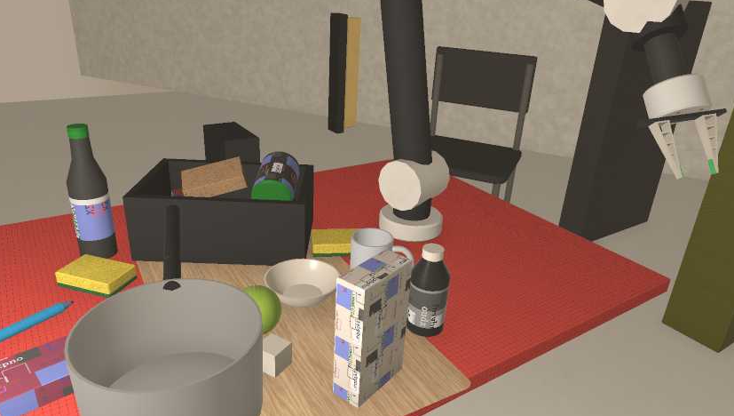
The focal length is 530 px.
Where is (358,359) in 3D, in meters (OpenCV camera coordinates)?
(-0.010, 0.174, 0.604)

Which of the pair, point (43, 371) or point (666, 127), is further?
point (666, 127)

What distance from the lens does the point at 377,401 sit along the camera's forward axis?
0.64m

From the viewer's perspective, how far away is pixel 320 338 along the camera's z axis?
749mm

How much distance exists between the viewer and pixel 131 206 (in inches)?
34.44

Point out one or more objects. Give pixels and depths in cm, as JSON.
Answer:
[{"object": "sponge", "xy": [96, 276], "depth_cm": 81.9}, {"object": "bowl", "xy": [302, 281], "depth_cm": 87.1}, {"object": "box", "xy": [214, 179], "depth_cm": 95.6}]

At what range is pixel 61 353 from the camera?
0.65 m

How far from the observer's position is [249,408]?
1.887 ft

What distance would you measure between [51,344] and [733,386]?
1.87 m

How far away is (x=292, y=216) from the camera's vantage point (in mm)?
887

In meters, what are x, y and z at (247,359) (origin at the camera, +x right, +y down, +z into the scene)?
(-0.124, 0.156, 0.543)

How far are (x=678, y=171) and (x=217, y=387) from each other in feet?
2.18

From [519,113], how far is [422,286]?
1650 mm

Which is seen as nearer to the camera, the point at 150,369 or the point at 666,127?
the point at 150,369

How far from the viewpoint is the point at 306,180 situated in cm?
98.2

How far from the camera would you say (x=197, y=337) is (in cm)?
69.4

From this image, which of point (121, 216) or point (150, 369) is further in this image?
point (121, 216)

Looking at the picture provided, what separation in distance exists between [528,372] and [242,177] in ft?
3.81
